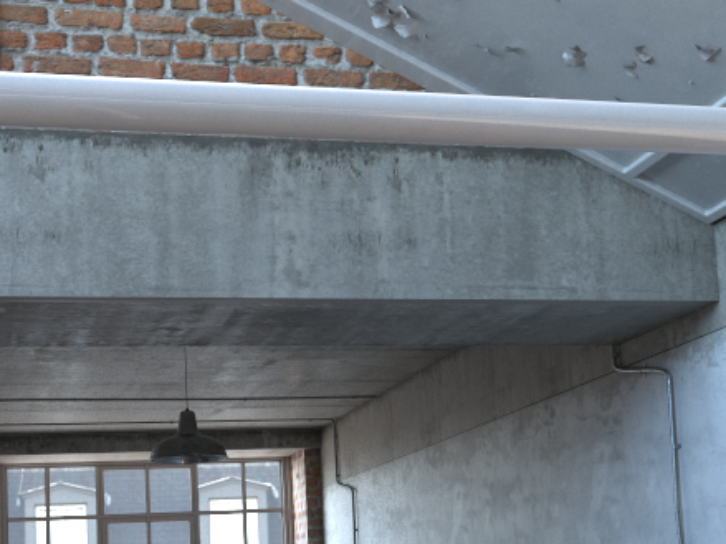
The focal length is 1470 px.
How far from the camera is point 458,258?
6171 mm

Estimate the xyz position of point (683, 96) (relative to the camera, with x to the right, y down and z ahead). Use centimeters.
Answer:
(123, -67, 564)

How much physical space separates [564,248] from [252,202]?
135 centimetres

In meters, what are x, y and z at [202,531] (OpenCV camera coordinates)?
(-1.62, 2.61, 14.69)

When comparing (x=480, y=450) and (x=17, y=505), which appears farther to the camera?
(x=17, y=505)

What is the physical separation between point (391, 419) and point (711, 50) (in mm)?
6877

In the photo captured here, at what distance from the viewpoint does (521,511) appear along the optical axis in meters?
8.81

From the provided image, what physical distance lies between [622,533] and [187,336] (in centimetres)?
246

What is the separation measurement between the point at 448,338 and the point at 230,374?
405 cm

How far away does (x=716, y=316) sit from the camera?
644 centimetres

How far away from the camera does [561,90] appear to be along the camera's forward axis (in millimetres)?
5992

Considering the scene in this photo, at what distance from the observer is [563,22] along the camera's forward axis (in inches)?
217

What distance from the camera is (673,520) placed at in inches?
268

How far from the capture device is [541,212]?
6307mm

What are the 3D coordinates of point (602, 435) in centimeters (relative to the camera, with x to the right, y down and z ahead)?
(126, 86, 764)

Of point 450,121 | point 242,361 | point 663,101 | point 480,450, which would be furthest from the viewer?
point 242,361

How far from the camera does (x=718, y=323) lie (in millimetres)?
6427

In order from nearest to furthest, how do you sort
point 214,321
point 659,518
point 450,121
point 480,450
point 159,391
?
1. point 450,121
2. point 214,321
3. point 659,518
4. point 480,450
5. point 159,391

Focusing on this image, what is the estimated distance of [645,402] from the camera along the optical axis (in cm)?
713

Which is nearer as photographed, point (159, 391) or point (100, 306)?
point (100, 306)

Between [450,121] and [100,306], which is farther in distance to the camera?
[100,306]

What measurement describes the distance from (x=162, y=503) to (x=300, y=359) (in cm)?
493

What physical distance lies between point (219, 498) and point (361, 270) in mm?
9165
